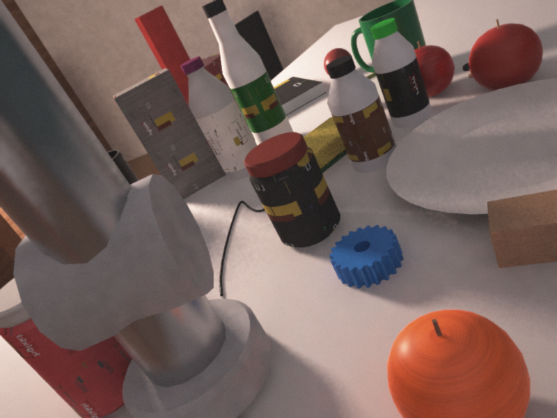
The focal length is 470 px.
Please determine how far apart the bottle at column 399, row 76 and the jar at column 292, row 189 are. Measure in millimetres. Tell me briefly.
About 240 millimeters, straight-line.
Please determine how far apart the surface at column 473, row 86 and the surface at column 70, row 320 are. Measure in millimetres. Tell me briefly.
About 567 millimeters, straight-line.
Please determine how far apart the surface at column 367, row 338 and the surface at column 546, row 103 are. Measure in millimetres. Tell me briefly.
About 336 millimeters, straight-line.
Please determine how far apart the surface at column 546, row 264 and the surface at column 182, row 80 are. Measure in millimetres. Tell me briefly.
About 2012 millimeters, straight-line.
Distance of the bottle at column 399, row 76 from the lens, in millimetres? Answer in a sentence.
The camera is 575 millimeters from the bottle at column 399, row 76.
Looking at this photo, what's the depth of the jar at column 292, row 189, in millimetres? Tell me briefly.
Roughly 438 millimeters from the viewpoint.
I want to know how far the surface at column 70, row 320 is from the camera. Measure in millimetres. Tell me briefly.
Roughly 286 millimeters.
